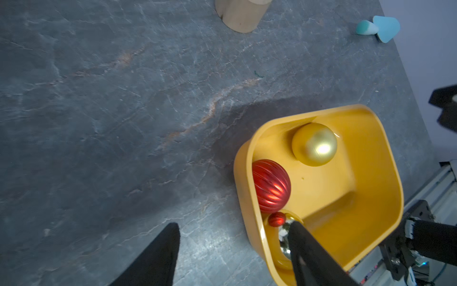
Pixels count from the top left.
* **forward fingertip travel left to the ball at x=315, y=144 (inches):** 4.9
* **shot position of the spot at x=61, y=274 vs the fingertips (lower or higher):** lower
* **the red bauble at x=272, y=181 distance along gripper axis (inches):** 2.7
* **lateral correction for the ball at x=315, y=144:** right
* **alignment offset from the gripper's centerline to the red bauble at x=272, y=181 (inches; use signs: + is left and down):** [-1.7, 0.9]
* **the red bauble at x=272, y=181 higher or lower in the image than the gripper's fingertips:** higher
